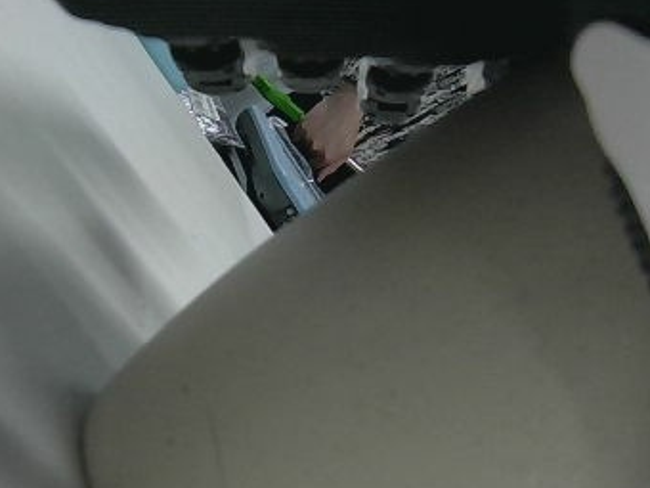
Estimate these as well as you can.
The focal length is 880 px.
Is point (18, 249) further away from the camera than point (631, 439)?
yes
Let me know the depth of point (228, 295). No need to be exact.
13 cm
Who is nearer to the camera, point (119, 487) or point (580, 309)?
point (580, 309)
Tell me the distance between the camera and point (136, 437). No need to be exact.
13 cm
From the camera, how far is point (467, 150)? No need to be exact.
11 cm
Length of the straight line joining point (18, 249) and point (119, 487)? No need to be exact.
6 cm
How far do you reckon point (136, 437) is from point (228, 295)? No need to be exact.
3 cm
